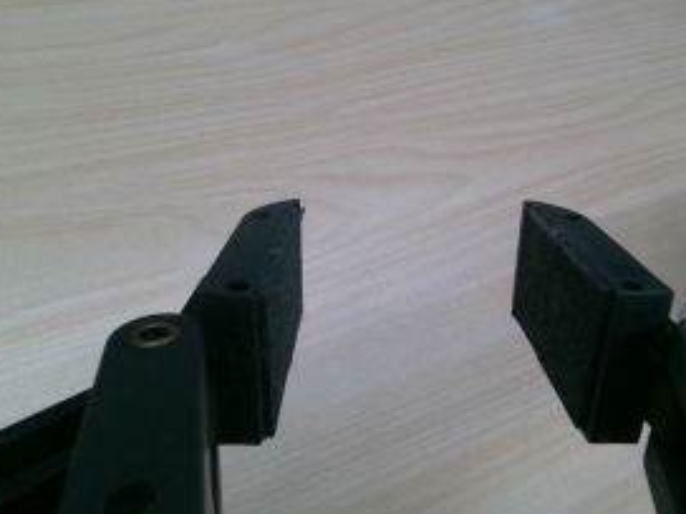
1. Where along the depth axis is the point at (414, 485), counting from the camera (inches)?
6.5 in
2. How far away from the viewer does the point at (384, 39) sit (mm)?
297 mm
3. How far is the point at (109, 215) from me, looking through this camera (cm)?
21.0 cm
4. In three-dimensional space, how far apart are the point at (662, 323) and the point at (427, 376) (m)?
0.117 m
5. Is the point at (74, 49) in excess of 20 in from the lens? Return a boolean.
false
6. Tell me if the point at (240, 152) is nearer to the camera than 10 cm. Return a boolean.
false
